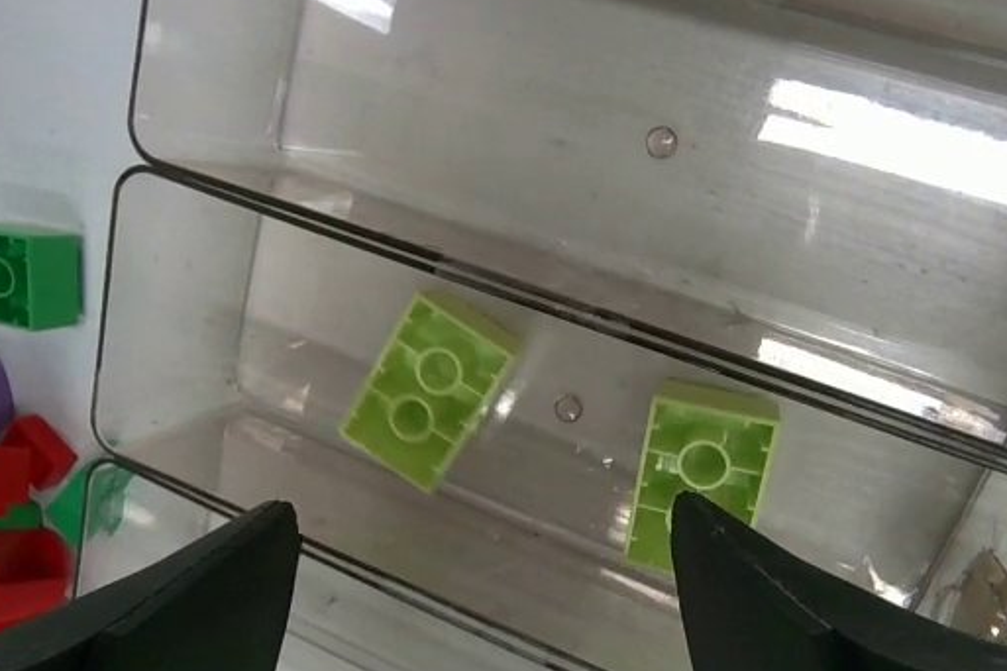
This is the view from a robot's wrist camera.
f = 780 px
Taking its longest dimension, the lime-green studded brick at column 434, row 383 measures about 2.0 inches.
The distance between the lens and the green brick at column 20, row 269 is 10.0 inches.
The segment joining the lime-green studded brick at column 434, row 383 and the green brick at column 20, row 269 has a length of 6.0 inches.
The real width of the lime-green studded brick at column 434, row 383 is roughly 1.3 inches.
